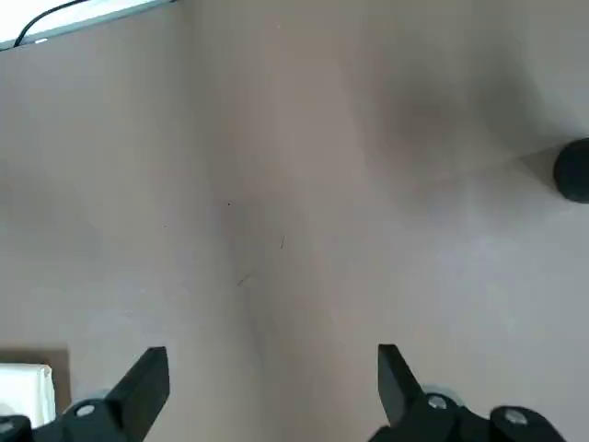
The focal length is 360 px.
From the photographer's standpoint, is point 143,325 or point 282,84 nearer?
point 282,84

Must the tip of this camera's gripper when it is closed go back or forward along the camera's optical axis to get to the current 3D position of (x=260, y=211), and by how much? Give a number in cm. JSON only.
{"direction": "forward", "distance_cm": 38.1}

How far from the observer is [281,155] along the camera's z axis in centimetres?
52.9

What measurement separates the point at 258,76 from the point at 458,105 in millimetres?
297

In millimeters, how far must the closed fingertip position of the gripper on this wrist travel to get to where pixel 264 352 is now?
427

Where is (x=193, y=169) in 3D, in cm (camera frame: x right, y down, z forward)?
(-15.3, -7.9, 53.4)

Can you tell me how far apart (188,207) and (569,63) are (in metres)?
0.595

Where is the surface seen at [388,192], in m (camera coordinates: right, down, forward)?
(0.139, -0.044, 0.531)

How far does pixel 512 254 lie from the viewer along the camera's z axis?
0.534m

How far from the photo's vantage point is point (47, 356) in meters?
0.562

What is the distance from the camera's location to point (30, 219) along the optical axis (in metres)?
0.544

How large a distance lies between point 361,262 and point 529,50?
0.393m

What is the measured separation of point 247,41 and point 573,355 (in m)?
0.685

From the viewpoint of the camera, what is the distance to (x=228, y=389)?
560 millimetres

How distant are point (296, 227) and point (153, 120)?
268mm

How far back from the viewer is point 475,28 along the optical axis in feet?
1.672

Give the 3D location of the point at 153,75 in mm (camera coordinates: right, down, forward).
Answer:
(-211, -217, 524)

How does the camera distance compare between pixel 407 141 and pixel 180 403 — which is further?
pixel 180 403

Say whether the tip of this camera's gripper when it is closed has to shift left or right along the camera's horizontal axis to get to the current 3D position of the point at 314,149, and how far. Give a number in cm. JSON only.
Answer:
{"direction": "right", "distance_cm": 3.6}

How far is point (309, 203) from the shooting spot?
534 millimetres

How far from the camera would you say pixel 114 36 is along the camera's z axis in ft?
1.707

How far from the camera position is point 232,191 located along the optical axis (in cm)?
53.5

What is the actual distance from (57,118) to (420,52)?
0.547 meters

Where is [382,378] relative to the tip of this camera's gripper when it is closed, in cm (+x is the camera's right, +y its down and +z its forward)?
(4.1, 0.4, -2.2)
